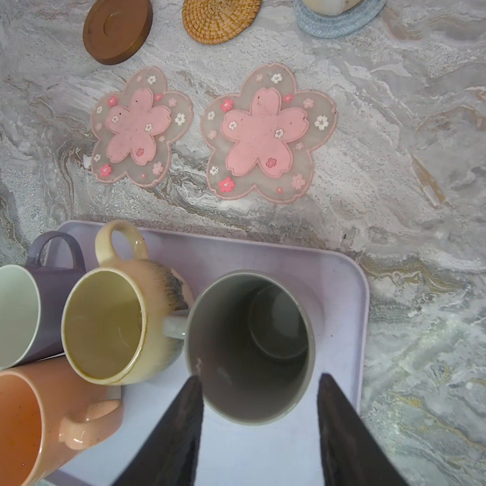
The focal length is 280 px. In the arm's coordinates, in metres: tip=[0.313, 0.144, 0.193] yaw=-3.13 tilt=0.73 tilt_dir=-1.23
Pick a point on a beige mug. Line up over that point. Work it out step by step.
Beige mug: pixel (112, 325)
Going straight down, the gripper lands at: (308, 329)
Offset right in the image ≈ -0.180 m
Offset up in the image ≈ 0.004 m
Image right, in the arm's axes = (cos(yaw), sin(yaw)) = (cos(-3.13), sin(-3.13)) = (-1.000, -0.012)
Image up, in the arm's axes = (-sin(yaw), cos(yaw)) = (0.012, -1.000)
Move = offset right * image right + offset up * image up = -0.180 * (-1.000, -0.012) + 0.004 * (0.012, -1.000) = (0.180, -0.002) m
Goal = tip + move = (0.313, 0.144) + (0.180, -0.002) = (0.493, 0.142) m
Length of the move = sqrt(0.180^2 + (-0.002)^2) = 0.180 m
Lined up to begin with (within 0.02 m)? 0.180 >= 0.02, so no
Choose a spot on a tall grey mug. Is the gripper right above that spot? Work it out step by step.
Tall grey mug: pixel (247, 345)
Going straight down, the gripper lands at: (308, 329)
Offset right in the image ≈ -0.052 m
Offset up in the image ≈ -0.011 m
Image right, in the arm's axes = (cos(yaw), sin(yaw)) = (cos(-3.13), sin(-3.13)) = (-1.000, -0.012)
Image up, in the arm's axes = (-sin(yaw), cos(yaw)) = (0.012, -1.000)
Move = offset right * image right + offset up * image up = -0.052 * (-1.000, -0.012) + (-0.011) * (0.012, -1.000) = (0.052, 0.012) m
Goal = tip + move = (0.313, 0.144) + (0.052, 0.012) = (0.365, 0.156) m
Length of the move = sqrt(0.052^2 + 0.012^2) = 0.053 m
Lined up (within 0.02 m)? 0.053 >= 0.02, so no
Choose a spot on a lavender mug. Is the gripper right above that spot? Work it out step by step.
Lavender mug: pixel (9, 316)
Going straight down, the gripper lands at: (308, 329)
Offset right in the image ≈ -0.286 m
Offset up in the image ≈ 0.012 m
Image right, in the arm's axes = (cos(yaw), sin(yaw)) = (cos(-3.13), sin(-3.13)) = (-1.000, -0.012)
Image up, in the arm's axes = (-sin(yaw), cos(yaw)) = (0.012, -1.000)
Move = offset right * image right + offset up * image up = -0.286 * (-1.000, -0.012) + 0.012 * (0.012, -1.000) = (0.286, -0.009) m
Goal = tip + move = (0.313, 0.144) + (0.286, -0.009) = (0.599, 0.135) m
Length of the move = sqrt(0.286^2 + (-0.009)^2) = 0.286 m
Lined up (within 0.02 m)? 0.286 >= 0.02, so no
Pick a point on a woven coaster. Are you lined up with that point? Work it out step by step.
Woven coaster: pixel (221, 13)
Going straight down, the gripper lands at: (308, 329)
Offset right in the image ≈ -0.089 m
Offset up in the image ≈ 0.351 m
Image right, in the arm's axes = (cos(yaw), sin(yaw)) = (cos(-3.13), sin(-3.13)) = (-1.000, -0.012)
Image up, in the arm's axes = (-sin(yaw), cos(yaw)) = (0.012, -1.000)
Move = offset right * image right + offset up * image up = -0.089 * (-1.000, -0.012) + 0.351 * (0.012, -1.000) = (0.093, -0.350) m
Goal = tip + move = (0.313, 0.144) + (0.093, -0.350) = (0.406, -0.206) m
Length of the move = sqrt(0.093^2 + (-0.350)^2) = 0.362 m
Lined up (within 0.02 m)? 0.362 >= 0.02, so no
